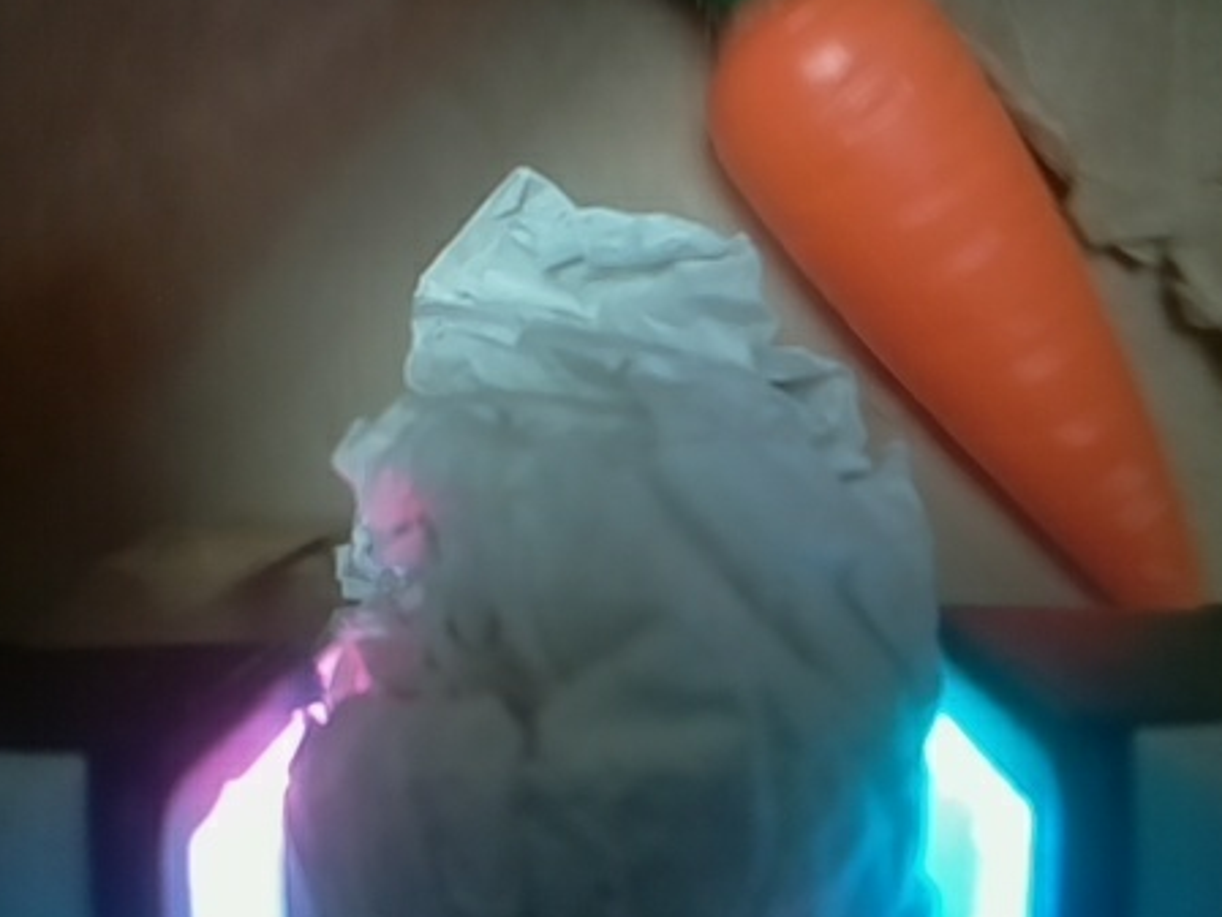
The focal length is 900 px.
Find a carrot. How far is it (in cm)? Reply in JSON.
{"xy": [866, 140], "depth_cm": 9.3}
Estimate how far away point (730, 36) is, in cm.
10.1
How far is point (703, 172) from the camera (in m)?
0.118
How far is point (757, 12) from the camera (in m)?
0.097
